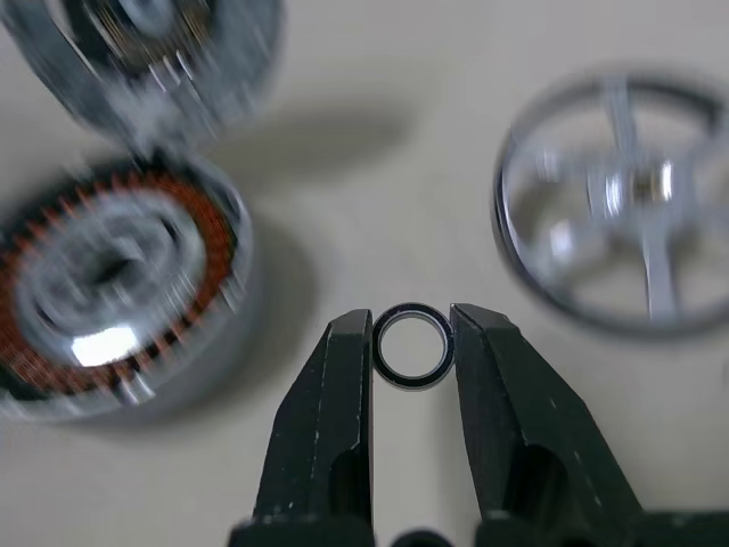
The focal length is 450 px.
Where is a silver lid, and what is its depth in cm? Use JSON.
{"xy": [157, 73], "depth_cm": 14.2}
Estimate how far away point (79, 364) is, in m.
0.125
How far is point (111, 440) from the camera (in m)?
0.135
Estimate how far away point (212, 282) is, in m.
0.133
